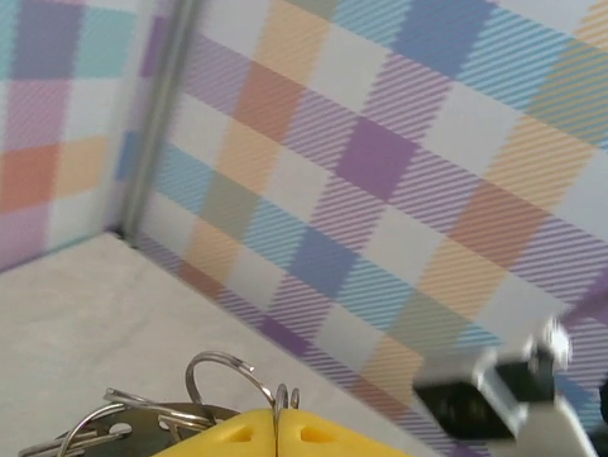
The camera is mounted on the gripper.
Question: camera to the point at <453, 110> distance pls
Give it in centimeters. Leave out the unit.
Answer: 63

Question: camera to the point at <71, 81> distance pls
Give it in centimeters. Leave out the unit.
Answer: 61

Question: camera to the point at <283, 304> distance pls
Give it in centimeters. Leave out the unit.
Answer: 80

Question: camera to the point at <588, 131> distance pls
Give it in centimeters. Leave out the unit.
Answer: 58

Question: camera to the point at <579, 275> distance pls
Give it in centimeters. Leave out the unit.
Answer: 62

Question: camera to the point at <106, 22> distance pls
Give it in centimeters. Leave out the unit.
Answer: 61

